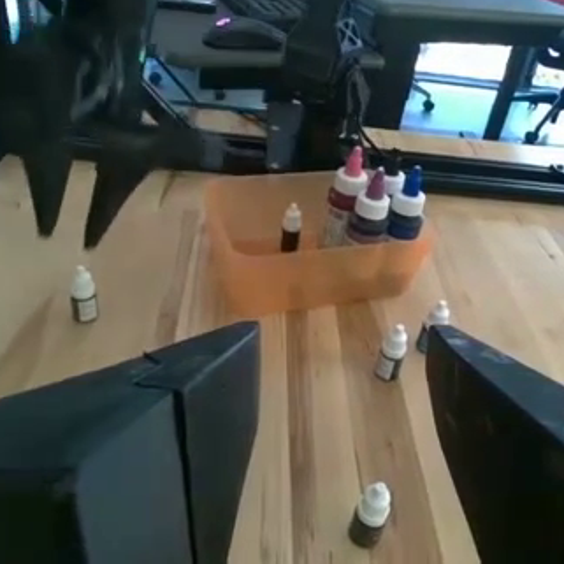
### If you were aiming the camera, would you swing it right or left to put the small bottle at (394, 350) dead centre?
right

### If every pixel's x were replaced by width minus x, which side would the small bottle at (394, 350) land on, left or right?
left

